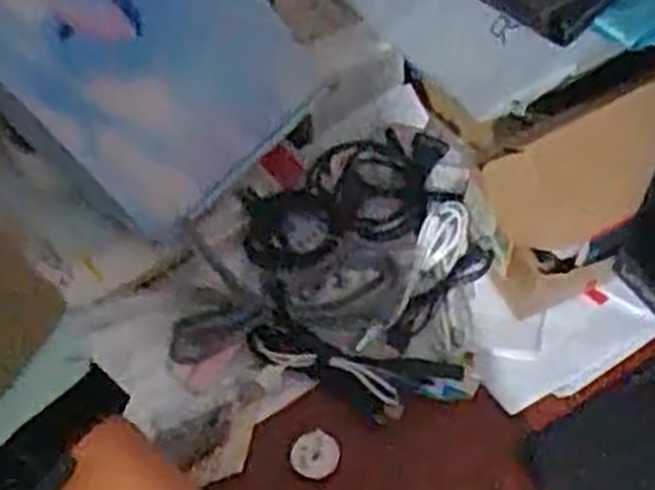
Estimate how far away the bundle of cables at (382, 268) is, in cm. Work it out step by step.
Edge pixels: (388, 126), (388, 411)
True size: about 20.7 cm
Size in pixels = 411 - 126 = 285 px
Focal length: about 970 px
Distance from the camera = focal length * true size / size in pixels = 970 * 20.7 / 285 = 70.5 cm
